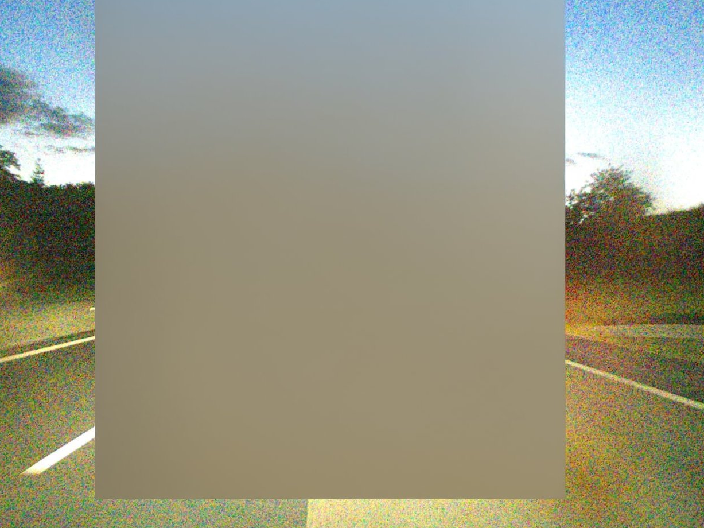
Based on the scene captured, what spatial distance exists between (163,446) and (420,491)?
282cm

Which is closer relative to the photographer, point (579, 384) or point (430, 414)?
point (430, 414)

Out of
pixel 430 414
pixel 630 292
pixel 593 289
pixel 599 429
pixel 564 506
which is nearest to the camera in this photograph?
pixel 564 506

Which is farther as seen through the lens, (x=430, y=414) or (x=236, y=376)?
(x=236, y=376)

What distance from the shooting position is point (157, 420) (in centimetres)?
1028

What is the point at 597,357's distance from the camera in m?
20.2

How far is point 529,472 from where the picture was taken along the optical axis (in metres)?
7.66

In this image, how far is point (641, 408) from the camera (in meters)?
11.8

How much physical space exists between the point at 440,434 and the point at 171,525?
4.29 meters

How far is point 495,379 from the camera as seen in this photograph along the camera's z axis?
597 inches

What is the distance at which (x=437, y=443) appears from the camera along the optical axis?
9.05 meters

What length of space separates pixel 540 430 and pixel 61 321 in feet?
60.5

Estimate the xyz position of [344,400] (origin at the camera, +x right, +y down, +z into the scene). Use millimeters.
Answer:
(-98, 1717, 12216)

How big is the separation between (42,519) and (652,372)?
1313 cm

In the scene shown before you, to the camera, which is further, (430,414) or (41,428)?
(430,414)

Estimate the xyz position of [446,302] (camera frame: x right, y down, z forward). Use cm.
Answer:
(182, 70, 1779)

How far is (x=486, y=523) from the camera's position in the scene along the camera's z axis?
19.8 ft

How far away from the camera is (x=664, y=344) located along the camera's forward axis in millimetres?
23440

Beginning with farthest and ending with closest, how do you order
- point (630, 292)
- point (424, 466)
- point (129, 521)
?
point (630, 292) → point (424, 466) → point (129, 521)

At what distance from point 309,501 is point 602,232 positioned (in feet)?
157

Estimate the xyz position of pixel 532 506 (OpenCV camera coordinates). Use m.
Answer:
(1.26, 1.62, 6.48)

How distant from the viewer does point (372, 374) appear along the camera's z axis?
1588 cm

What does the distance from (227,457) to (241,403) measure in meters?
3.51
